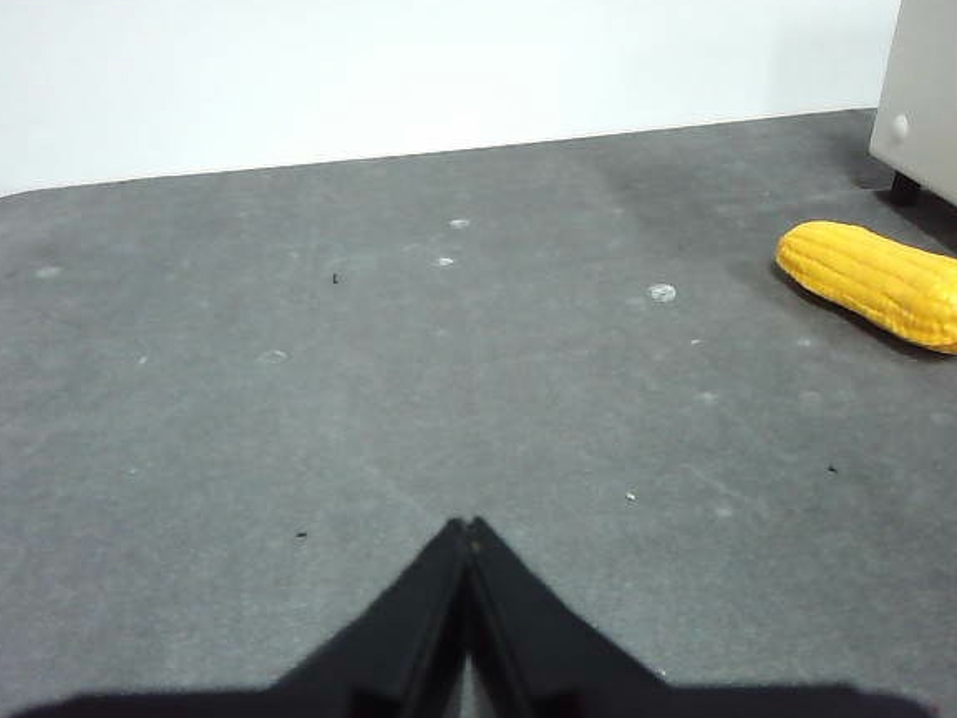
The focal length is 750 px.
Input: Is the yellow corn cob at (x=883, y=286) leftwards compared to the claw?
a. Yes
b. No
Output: b
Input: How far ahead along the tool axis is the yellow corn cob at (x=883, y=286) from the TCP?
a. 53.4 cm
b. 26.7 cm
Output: b
